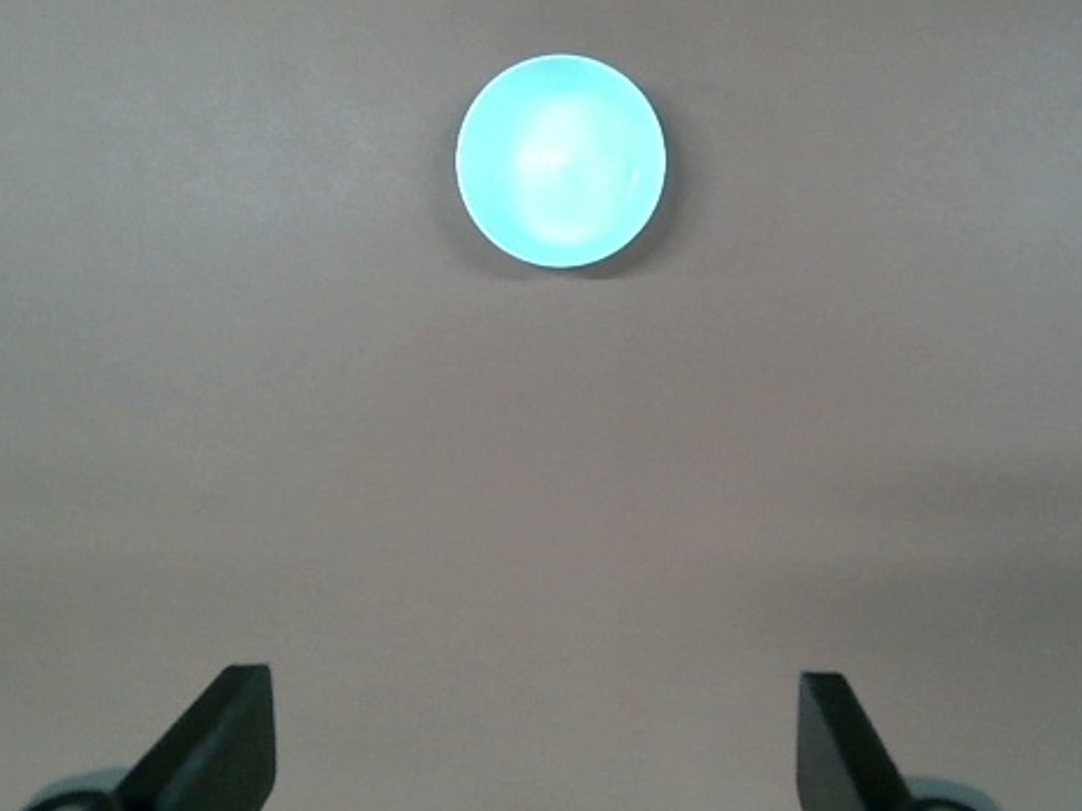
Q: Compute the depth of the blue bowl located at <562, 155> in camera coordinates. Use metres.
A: I'd estimate 0.546 m.
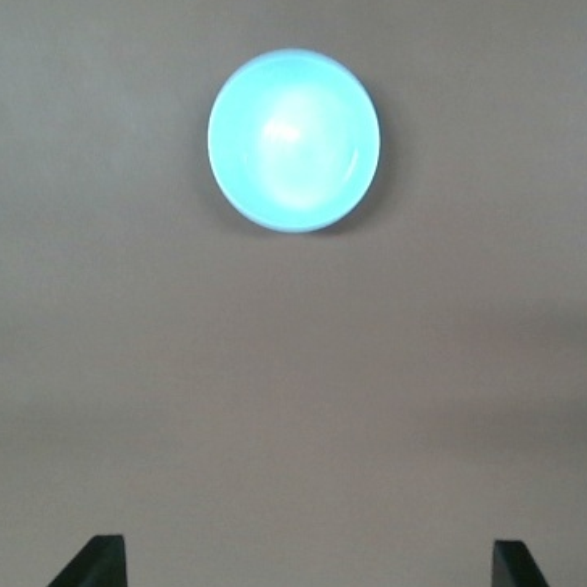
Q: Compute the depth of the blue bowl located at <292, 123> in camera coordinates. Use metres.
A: I'd estimate 0.462 m.
